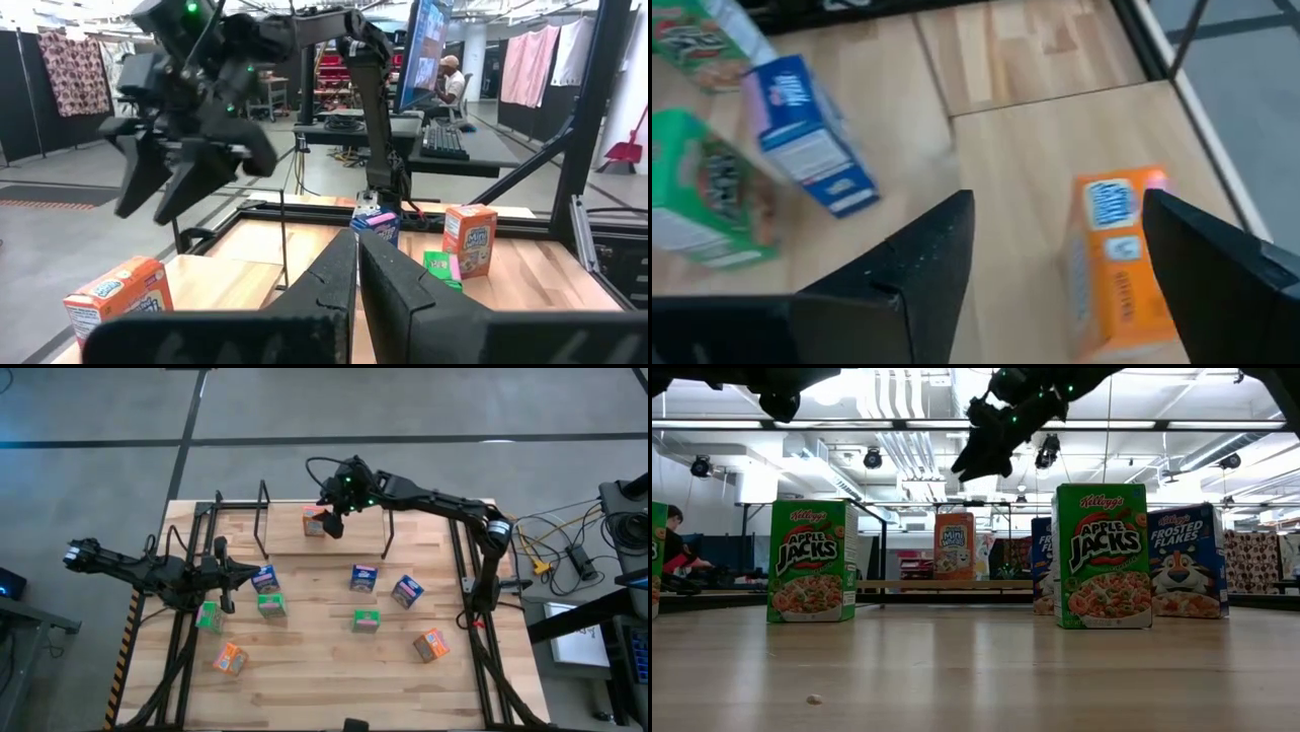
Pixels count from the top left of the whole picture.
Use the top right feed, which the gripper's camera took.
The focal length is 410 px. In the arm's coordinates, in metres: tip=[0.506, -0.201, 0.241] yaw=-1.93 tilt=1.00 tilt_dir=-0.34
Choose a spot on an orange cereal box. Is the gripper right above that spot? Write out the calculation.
Orange cereal box: at (1118, 257)
Spot straight below the gripper: (1056, 347)
Offset right in the picture ≈ 0.021 m
Offset up in the picture ≈ 0.009 m
Picture right, in the arm's axes = (cos(yaw), sin(yaw)) = (cos(-1.93), sin(-1.93)) = (-0.352, -0.936)
Picture up, in the arm's axes = (-sin(yaw), cos(yaw)) = (0.936, -0.352)
Move = offset right · picture right + offset up · picture up = 0.021 · (-0.352, -0.936) + 0.009 · (0.936, -0.352) = (0.001, -0.023) m
New position = tip + move = (0.506, -0.201) + (0.001, -0.023) = (0.507, -0.224) m
Length of the move = √(0.001² + (-0.023)²) = 0.023 m
Lined up (within 0.02 m)? 0.023 ≥ 0.02, so no
